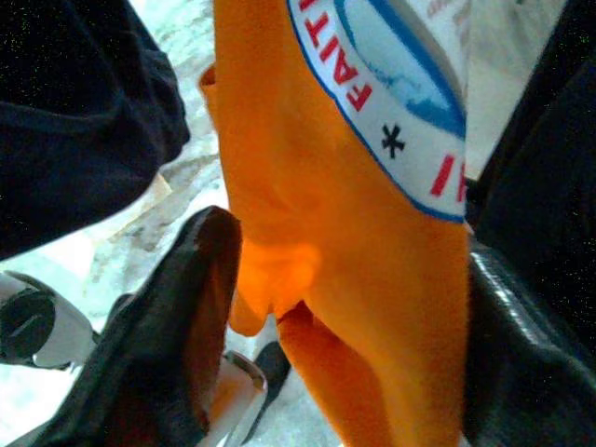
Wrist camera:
camera distance: pixel (80, 250) less than pixel (481, 279)?
[a] Yes
[b] No
Answer:
b
Pixel (449, 331) is how far from pixel (481, 279) in meters?
Answer:
0.011 metres
distance from camera to pixel (449, 331)?
[a] 0.029 metres
[b] 0.013 metres
[c] 0.064 metres
Answer:
c
Checking: how far is pixel (490, 323) from my camera right now?
[a] 0.062 metres
[b] 0.090 metres
[c] 0.043 metres
Answer:
a
Length of the straight line joining pixel (351, 96) and pixel (181, 258)?
[a] 0.044 metres
[b] 0.086 metres
Answer:
a
What distance separates pixel (351, 96) from the camera?
[a] 0.033 metres
[b] 0.147 metres
[c] 0.015 metres
[d] 0.069 metres
Answer:
d
